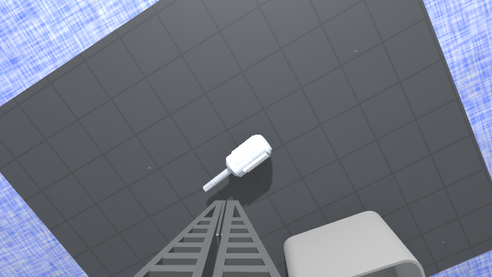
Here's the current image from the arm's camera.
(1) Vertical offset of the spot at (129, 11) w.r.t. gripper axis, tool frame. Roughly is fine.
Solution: Up 13 centimetres.
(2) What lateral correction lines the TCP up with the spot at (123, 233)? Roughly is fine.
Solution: Left 12 centimetres.
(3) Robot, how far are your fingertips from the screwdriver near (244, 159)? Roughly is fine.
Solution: 8 centimetres.
